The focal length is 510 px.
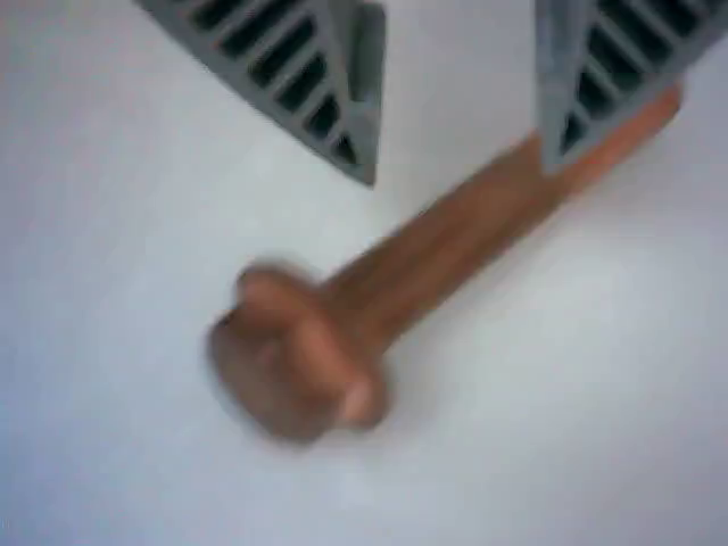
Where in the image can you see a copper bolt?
(375,307)

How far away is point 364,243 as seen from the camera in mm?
163
